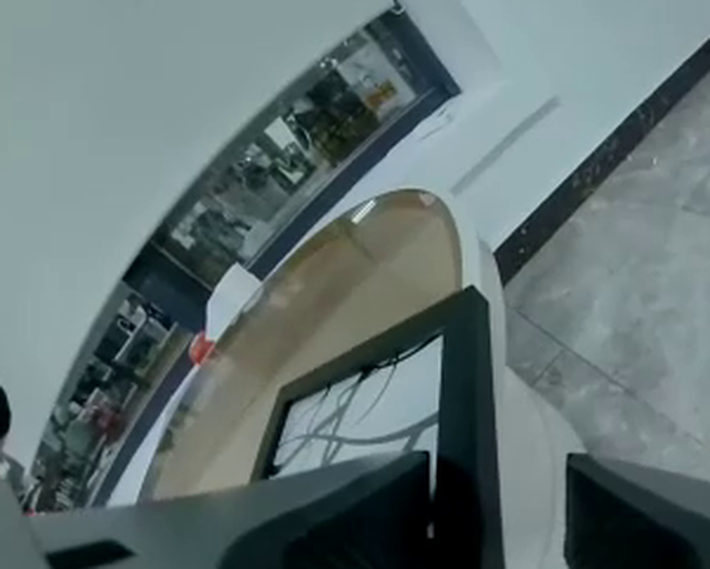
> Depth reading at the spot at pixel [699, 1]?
58.5 cm.
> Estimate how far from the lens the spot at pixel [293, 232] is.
100.9 cm.
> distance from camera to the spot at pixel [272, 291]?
62.0 cm.
